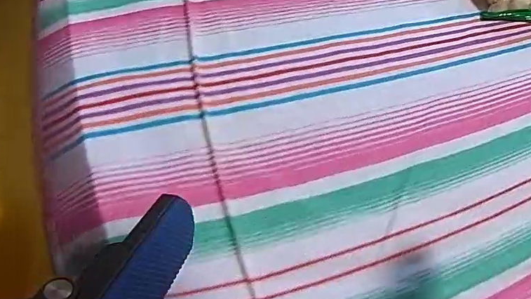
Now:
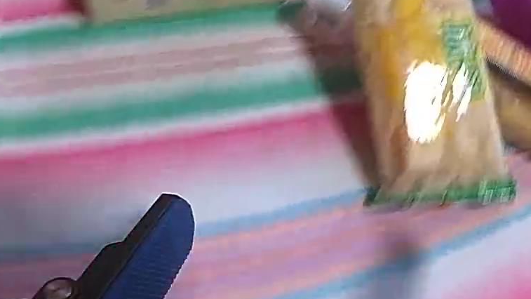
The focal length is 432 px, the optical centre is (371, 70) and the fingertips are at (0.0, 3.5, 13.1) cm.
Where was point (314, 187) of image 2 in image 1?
[448, 8]
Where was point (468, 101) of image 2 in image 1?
out of view
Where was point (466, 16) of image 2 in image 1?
out of view
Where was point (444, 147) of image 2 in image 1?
out of view
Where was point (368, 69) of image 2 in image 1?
out of view
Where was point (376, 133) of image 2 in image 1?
out of view
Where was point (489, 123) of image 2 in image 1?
out of view
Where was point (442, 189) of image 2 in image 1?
[526, 8]
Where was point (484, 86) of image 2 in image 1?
out of view
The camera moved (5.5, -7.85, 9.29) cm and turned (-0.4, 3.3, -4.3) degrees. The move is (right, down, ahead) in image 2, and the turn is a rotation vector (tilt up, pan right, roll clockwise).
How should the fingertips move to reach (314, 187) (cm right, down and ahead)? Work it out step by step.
In image 1: (448, 8)
Lens distortion: small
Corrected for the turn = (448, 8) rotated by (0.4, -3.3, 4.3) degrees = (427, 10)
Disparity in y = 10 - 187 = -177 px
Pixels from centre = 10 - 70 = -60 px
Depth = (focal length * move down - pixels from centre * move ahead) / disparity = (432 * (-7.85) - (-60) * 9.29) / (-177) = (-3391.2 - (-557.4)) / (-177) = -2833.8 / (-177) = 16.0 cm
Right of the camera ~ -2.2 cm
Down from the camera ~ 4.5 cm
From the fingertips = (right, down, depth) - fingertips = (-2.2, 4.5, 16.0) - (0.0, 3.5, 13.1) = (-2.2, 1.0, 2.9) cm
Between the fingers? no
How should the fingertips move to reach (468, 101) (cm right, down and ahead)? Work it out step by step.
In image 1: out of view, so can't triangulate
Depth by eye ~ 16.6 cm
Right of the camera = (x - centre x) * depth / focal length = (468 - 371) * 16.6 / 432 = 3.7 cm
Down from the camera = (y - centre y) * depth / focal length = (101 - 70) * 16.6 / 432 = 1.2 cm
From the fingertips = (right, down, depth) - fingertips = (3.7, 1.2, 16.6) - (0.0, 3.5, 13.1) = (3.7, -2.3, 3.5) cm
Between the fingers? no
